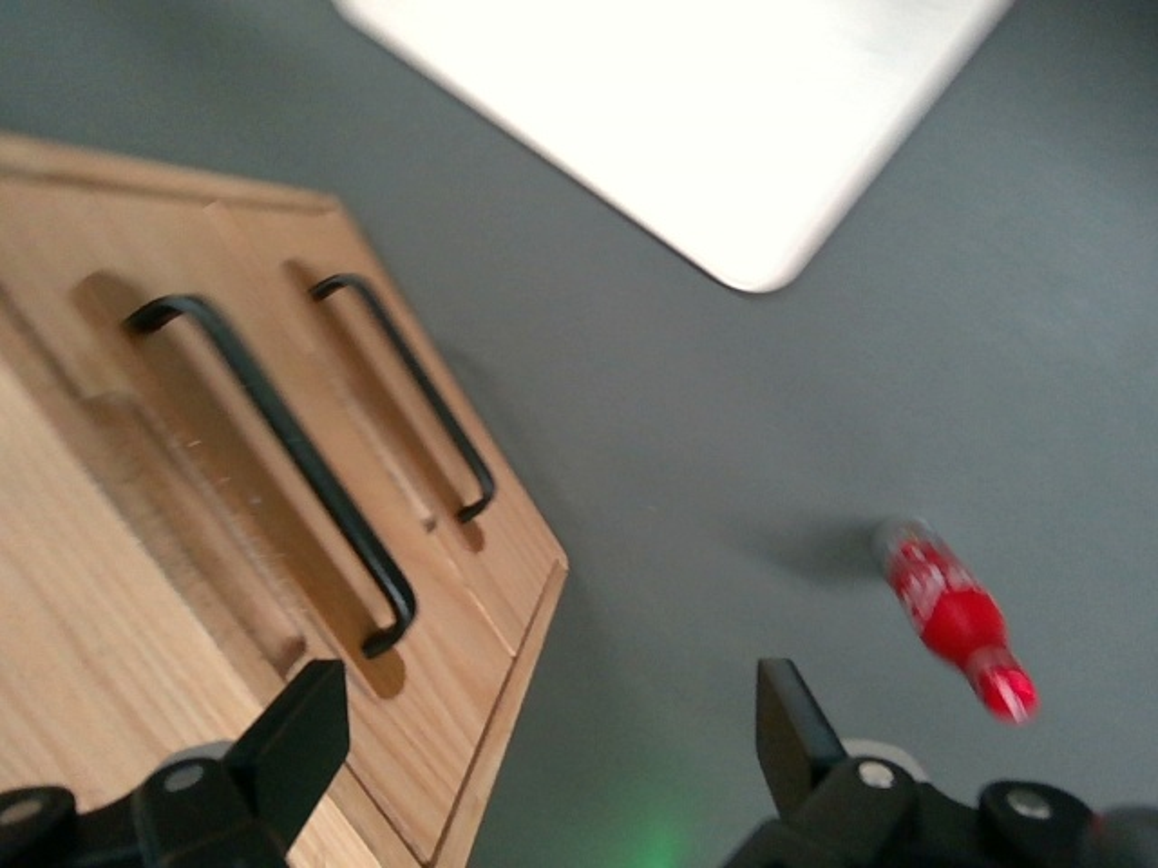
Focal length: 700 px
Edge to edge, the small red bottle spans 54 mm.
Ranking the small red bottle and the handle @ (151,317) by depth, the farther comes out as the small red bottle.
